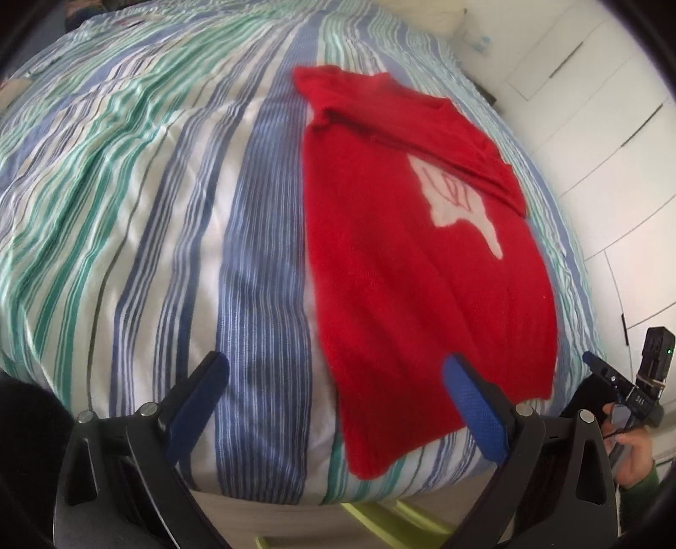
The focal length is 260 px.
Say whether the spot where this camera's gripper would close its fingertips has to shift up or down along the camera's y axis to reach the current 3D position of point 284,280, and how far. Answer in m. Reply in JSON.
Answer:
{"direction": "up", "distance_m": 0.033}

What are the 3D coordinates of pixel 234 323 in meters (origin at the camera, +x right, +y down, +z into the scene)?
(-0.051, 0.024, 0.126)

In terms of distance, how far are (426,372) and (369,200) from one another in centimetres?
13.4

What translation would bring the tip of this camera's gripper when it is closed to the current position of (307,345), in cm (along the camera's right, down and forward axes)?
(-1.4, 0.2, 0.6)

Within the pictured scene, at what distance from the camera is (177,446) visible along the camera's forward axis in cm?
5.2

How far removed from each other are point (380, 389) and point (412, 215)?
143 mm

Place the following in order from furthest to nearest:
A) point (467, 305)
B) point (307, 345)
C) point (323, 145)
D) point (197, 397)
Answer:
point (323, 145)
point (467, 305)
point (307, 345)
point (197, 397)

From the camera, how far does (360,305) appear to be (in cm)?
15.1

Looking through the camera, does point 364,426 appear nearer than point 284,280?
Yes

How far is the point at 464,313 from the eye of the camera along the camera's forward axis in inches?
7.16

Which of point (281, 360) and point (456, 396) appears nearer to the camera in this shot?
point (456, 396)

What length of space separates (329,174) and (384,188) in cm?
5.0

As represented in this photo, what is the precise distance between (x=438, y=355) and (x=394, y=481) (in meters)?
0.095

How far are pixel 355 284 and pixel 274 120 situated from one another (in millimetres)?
180

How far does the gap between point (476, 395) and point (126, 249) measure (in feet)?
0.606

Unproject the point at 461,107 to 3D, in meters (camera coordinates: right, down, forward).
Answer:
(0.310, -0.415, 0.475)

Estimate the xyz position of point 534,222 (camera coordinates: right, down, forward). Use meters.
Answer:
(0.387, -0.107, 0.383)

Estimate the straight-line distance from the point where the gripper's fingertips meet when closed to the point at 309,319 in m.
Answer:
0.022

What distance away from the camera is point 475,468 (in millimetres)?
157

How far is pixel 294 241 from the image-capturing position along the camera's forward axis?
163mm

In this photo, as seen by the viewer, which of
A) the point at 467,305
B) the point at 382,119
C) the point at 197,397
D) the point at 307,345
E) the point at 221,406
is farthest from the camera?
the point at 382,119

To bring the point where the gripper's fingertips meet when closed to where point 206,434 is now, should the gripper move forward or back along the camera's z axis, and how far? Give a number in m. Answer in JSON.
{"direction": "back", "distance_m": 0.031}

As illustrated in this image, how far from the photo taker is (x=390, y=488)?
5.28 inches

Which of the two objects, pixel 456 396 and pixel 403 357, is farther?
pixel 403 357

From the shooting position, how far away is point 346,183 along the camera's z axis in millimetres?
199

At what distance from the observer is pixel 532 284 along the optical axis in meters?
0.252

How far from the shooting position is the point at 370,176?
8.42 inches
